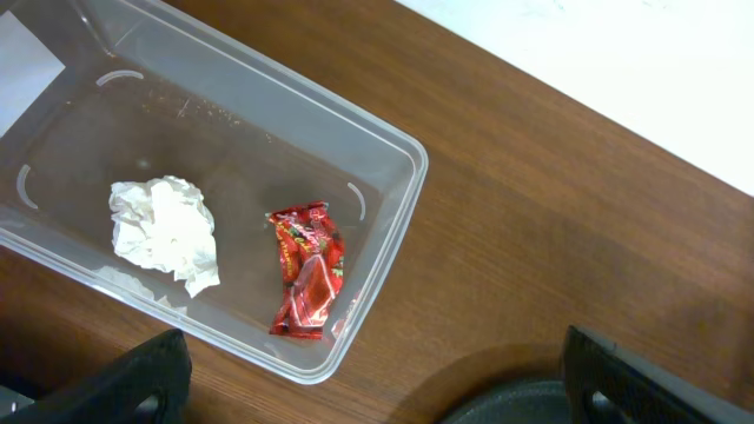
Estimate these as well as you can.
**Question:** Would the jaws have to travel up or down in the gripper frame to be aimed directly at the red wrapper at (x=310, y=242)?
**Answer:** Down

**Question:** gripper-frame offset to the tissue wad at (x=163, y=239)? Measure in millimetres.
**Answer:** Left by 167 mm, down by 76 mm, forward by 184 mm

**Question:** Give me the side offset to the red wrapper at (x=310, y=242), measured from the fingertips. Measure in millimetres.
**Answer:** Left by 57 mm

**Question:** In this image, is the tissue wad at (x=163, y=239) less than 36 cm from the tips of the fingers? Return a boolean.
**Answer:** True

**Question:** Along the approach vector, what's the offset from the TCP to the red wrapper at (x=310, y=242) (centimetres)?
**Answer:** 20.7 cm

